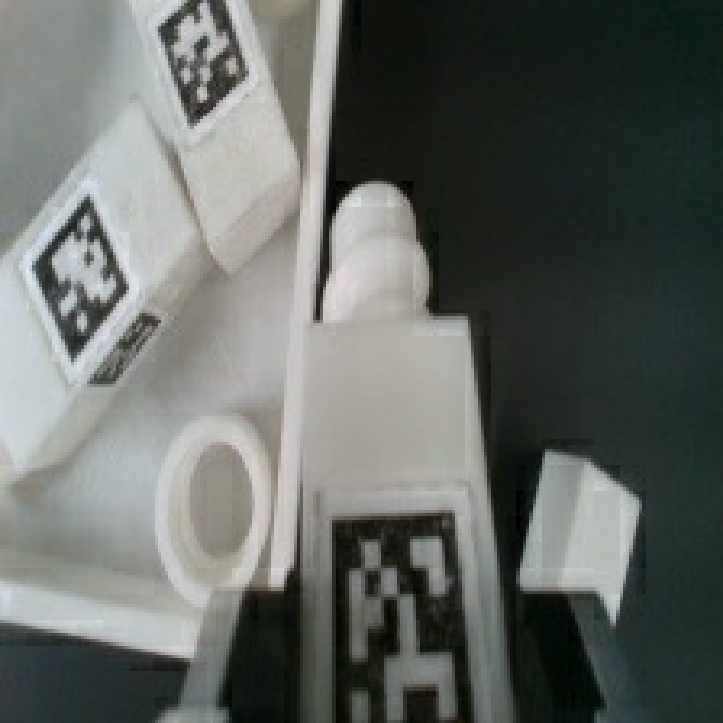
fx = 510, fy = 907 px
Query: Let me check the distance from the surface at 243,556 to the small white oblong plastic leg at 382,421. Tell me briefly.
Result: Roughly 9.3 centimeters in a straight line.
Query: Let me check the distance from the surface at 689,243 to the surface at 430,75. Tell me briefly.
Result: Roughly 10.8 centimeters in a straight line.
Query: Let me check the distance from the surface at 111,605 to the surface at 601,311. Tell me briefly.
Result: Roughly 17.9 centimeters in a straight line.
